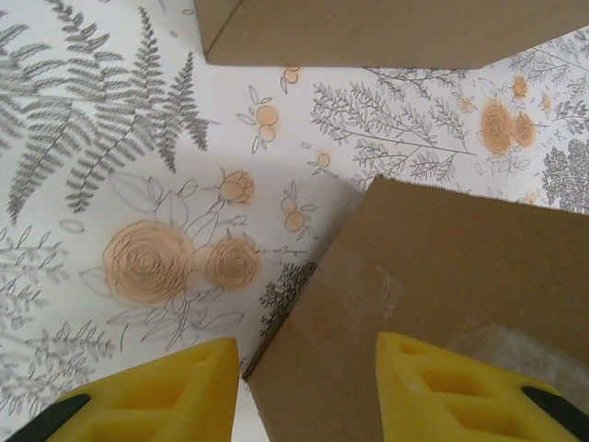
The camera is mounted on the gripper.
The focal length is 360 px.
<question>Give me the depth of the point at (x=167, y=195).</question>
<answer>174 mm.</answer>
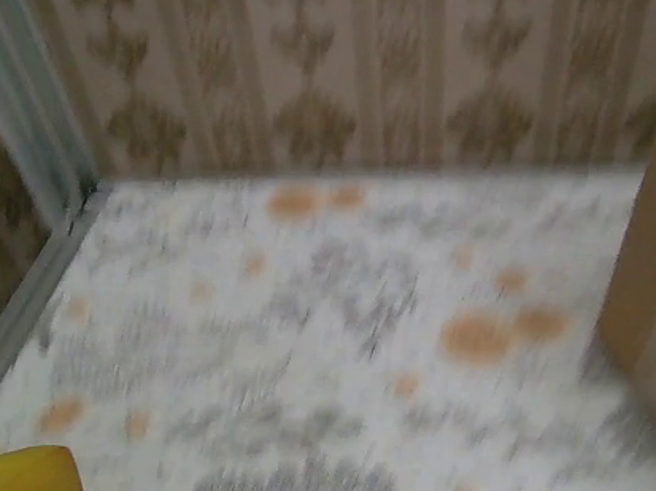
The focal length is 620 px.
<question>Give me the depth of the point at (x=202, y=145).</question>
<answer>535 mm.</answer>
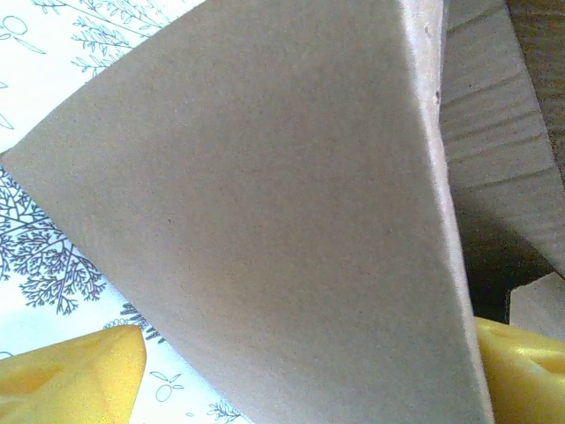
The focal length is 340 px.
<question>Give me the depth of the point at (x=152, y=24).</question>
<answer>204 mm.</answer>
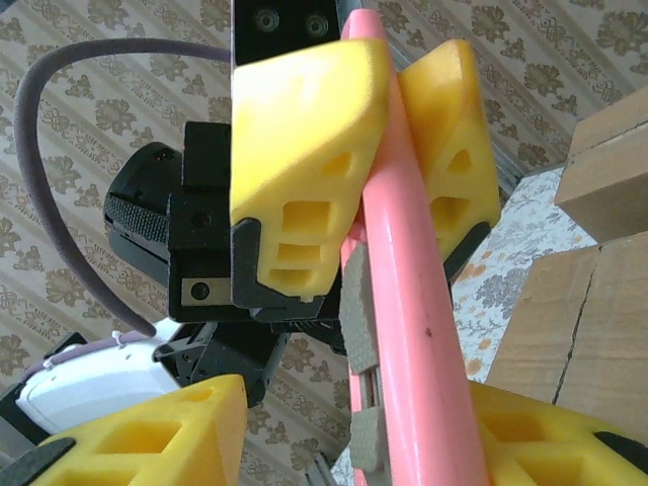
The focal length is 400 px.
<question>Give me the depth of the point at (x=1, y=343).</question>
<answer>647 mm.</answer>
